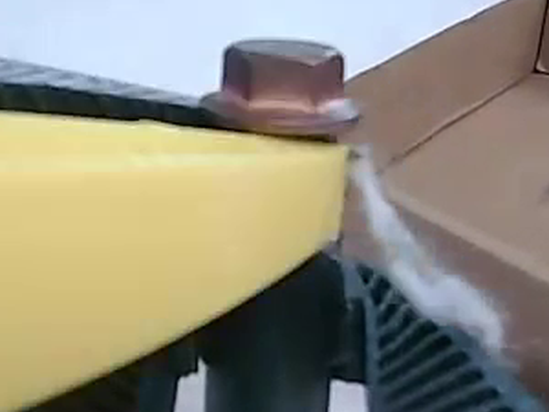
> Panning which way, right or left, would be sensible if you want the cardboard box at (x=469, y=70) centred in the shot?
right
> Suppose the cardboard box at (x=469, y=70) gets flicked horizontally so it crosses the whole picture before leaving. Does it go left or right?
left
